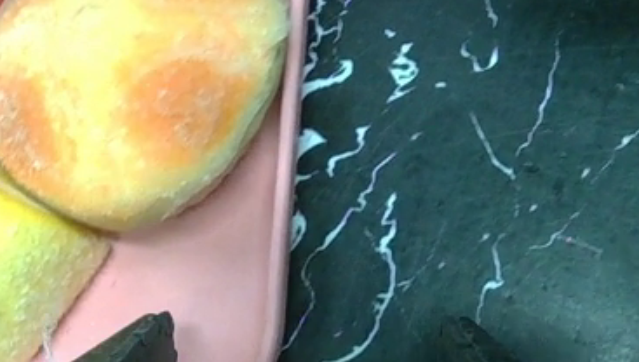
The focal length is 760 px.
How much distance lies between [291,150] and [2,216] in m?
0.06

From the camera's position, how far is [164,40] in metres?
0.14

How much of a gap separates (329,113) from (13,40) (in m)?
0.07

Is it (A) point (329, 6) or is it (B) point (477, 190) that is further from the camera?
(A) point (329, 6)

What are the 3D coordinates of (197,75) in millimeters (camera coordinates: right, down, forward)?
(-23, -19, 143)

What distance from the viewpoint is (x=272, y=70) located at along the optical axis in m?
0.15

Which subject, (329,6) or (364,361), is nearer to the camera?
(364,361)

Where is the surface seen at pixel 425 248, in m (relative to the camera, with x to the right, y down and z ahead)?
(0.022, 0.014, 0.158)

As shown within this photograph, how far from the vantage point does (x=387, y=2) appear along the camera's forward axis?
0.581ft

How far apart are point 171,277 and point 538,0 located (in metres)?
0.10

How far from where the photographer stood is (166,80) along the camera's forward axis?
0.468 feet

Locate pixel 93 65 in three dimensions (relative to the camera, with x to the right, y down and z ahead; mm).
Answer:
(-42, -21, 144)

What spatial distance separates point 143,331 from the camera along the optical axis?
13.4cm

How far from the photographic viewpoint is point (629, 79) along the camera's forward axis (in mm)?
158

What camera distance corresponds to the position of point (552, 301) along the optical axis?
5.85 inches

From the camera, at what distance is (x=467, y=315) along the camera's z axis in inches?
5.99

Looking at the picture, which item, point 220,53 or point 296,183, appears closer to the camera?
point 220,53

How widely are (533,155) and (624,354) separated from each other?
4.4 centimetres

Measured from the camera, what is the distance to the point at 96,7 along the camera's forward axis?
0.15m

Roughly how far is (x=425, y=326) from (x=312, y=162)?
0.04 m

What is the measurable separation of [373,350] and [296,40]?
67mm
